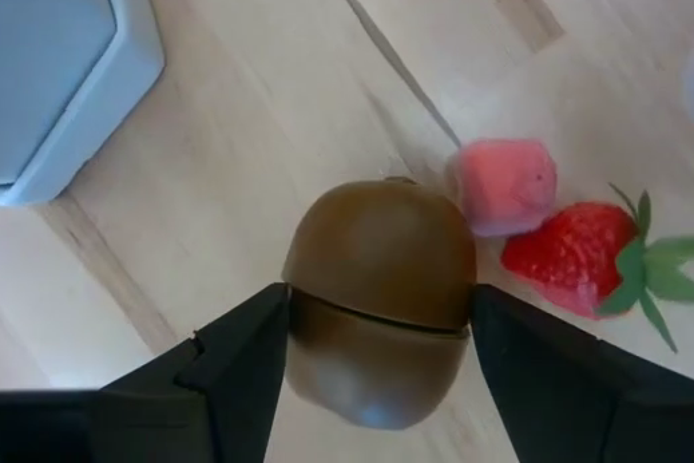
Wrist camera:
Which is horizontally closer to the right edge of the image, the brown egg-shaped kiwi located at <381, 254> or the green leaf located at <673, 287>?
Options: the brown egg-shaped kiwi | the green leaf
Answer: the green leaf
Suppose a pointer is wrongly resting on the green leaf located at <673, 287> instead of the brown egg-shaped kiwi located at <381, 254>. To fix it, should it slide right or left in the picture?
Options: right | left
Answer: left
